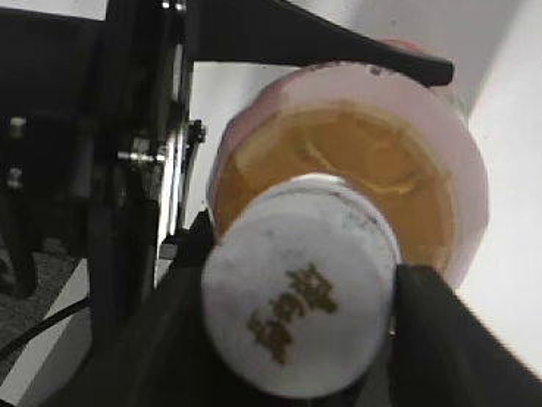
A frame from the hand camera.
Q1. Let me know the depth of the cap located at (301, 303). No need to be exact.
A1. ~4 inches.

